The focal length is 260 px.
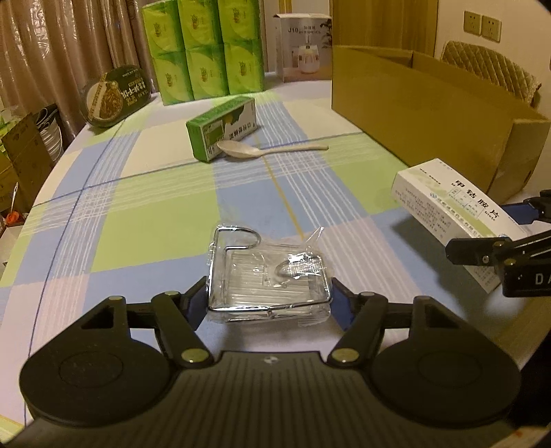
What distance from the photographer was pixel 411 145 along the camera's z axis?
0.940 ft

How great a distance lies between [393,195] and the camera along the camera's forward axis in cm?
19.6

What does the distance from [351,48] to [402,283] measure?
0.394 m

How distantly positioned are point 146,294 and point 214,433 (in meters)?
0.189

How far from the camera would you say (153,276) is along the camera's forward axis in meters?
0.210

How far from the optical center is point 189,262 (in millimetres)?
220

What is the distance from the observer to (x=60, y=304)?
183mm

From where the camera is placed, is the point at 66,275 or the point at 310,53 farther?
the point at 310,53

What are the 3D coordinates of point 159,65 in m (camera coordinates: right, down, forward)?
(-0.248, -0.342, 0.459)

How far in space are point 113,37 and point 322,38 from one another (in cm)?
119.0

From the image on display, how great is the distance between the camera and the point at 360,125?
1.252 feet

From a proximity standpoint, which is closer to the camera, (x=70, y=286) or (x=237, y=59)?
(x=70, y=286)

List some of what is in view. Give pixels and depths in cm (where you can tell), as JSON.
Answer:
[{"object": "humidifier carton", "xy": [305, 47], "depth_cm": 52.6}, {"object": "white spoon", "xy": [257, 152], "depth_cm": 34.1}, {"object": "oval tin", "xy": [117, 95], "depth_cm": 47.2}, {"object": "clear plastic-wrapped wire soap rack", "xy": [267, 272]}, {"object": "green box", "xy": [222, 128], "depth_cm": 33.4}]

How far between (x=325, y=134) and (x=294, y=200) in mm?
165

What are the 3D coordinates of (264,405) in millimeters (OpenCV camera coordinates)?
(-1, 38, 43)

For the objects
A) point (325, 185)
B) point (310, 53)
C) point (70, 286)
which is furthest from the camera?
point (310, 53)

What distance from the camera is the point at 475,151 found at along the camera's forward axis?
192 millimetres

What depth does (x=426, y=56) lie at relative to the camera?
370 mm
